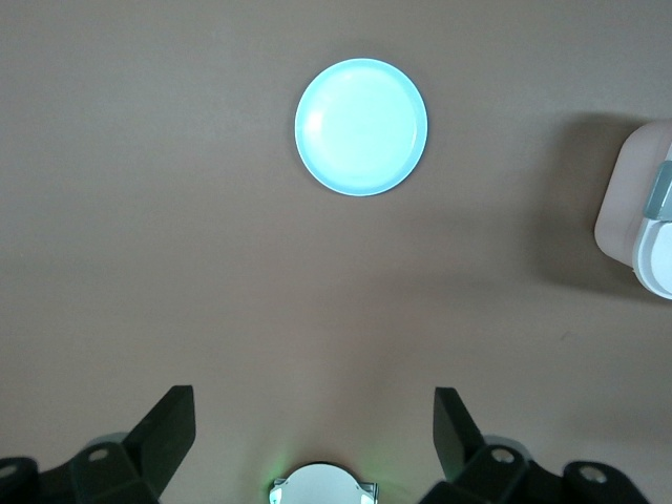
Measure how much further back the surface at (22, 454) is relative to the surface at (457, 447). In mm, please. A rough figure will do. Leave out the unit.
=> 621
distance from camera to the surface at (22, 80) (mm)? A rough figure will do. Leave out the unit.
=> 584
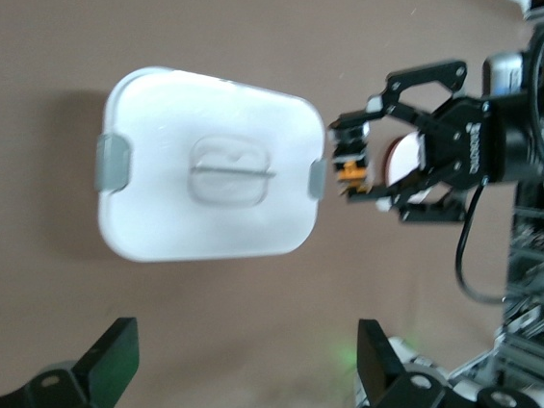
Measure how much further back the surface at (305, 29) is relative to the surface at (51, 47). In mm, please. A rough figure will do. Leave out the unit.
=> 231
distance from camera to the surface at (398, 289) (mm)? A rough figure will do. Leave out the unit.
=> 1014
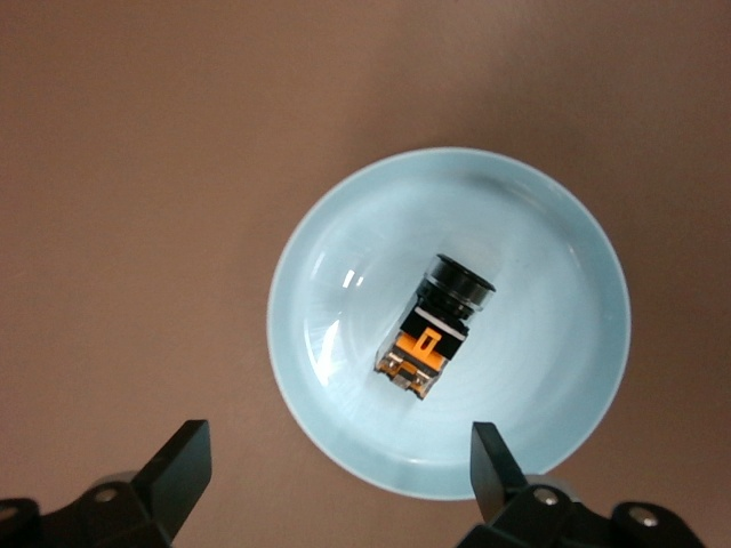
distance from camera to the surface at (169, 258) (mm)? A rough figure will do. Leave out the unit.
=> 255
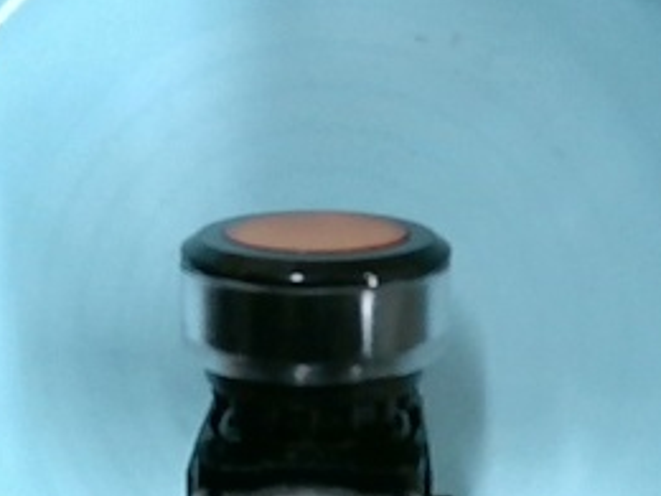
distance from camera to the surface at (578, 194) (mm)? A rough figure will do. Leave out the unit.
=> 156
